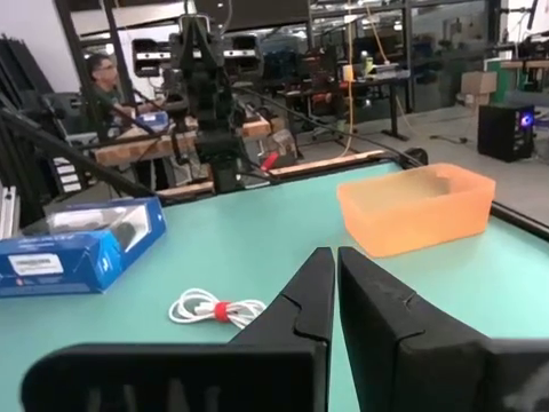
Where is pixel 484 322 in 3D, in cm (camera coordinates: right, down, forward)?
(18.7, 10.4, 31.4)

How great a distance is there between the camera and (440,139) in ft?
13.532

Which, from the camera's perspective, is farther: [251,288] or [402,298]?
[251,288]

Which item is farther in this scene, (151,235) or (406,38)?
(406,38)

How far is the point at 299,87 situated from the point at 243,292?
419.2 centimetres

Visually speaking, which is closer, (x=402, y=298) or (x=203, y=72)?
(x=402, y=298)

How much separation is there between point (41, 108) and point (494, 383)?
2.194 meters

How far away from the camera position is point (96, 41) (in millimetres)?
4363

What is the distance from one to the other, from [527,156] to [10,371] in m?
3.756

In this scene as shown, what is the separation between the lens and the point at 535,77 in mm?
3180

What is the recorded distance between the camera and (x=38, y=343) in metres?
0.410

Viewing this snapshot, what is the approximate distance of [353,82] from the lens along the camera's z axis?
13.728 feet

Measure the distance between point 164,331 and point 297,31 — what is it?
4642mm

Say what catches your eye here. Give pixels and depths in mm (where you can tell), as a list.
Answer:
- orange bin (416,206): 434 mm
- blue-and-black box (69,252): 474 mm
- white cable (215,309)

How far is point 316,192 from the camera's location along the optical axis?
0.712 m

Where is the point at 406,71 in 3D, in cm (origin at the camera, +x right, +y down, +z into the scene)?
(161.9, -164.6, 437.5)

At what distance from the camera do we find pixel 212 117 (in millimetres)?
653

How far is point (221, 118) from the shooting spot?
66.6 centimetres
